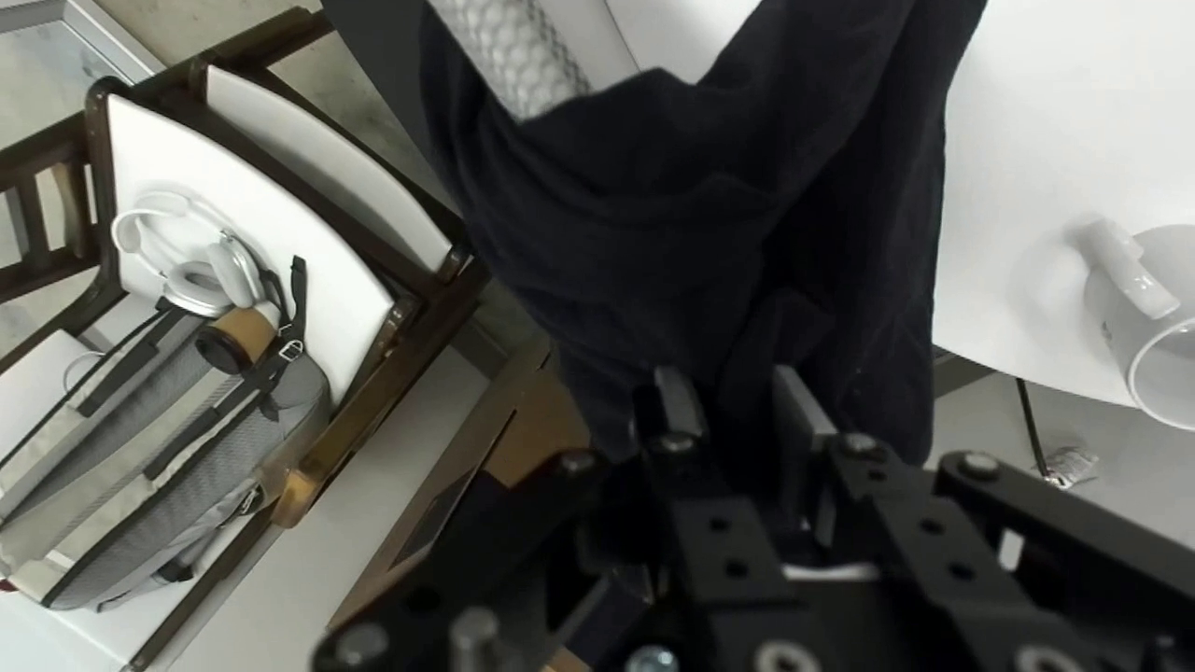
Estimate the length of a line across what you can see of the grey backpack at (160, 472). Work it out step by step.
Actual span ≈ 26.2 cm
Edge pixels: (74, 386), (218, 530)
Span in the image = √((218 − 74)² + (530 − 386)²) = 204 px
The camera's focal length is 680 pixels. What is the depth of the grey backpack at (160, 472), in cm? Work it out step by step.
Depth = focal length × actual span / span in the image = 680 × 26.2 / 204 = 87.3 cm
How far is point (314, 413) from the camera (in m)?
0.933
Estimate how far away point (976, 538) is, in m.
0.097
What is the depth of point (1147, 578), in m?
0.097
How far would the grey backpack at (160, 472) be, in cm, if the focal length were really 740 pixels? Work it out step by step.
Depth = focal length × actual span / span in the image = 740 × 26.2 / 204 = 95.0 cm
